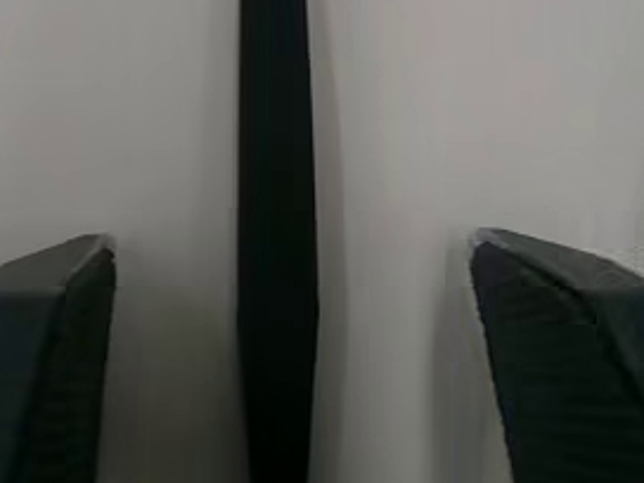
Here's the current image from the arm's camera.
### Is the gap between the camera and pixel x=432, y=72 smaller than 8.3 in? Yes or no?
yes

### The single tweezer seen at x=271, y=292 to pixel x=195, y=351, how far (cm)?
1.0

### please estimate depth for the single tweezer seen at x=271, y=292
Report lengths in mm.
103

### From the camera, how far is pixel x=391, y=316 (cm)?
10.4

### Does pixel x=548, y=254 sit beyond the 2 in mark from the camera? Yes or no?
yes

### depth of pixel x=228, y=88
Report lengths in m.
0.113

